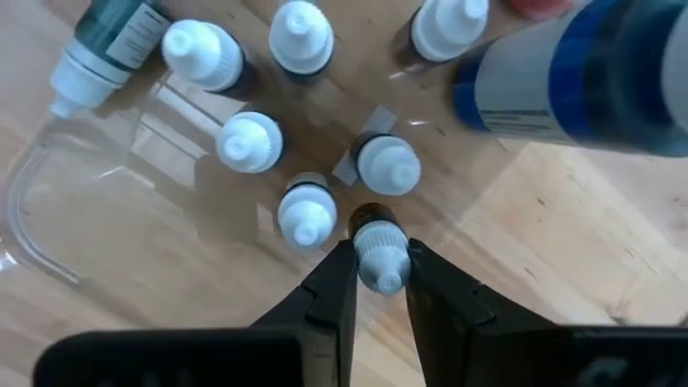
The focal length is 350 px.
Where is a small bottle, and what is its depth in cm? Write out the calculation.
Pixel: (249, 141)
Endpoints: (249, 112), (249, 172)
Size in the image = 172 - 112 = 60 px
Physical size ≈ 1.7 cm
Depth = focal length · physical size / size in the image = 350 · 1.7 / 60 = 9.9 cm
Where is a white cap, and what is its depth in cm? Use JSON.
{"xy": [449, 20], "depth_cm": 9.0}
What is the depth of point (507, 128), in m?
0.107
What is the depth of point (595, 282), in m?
0.165
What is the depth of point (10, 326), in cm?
14.0
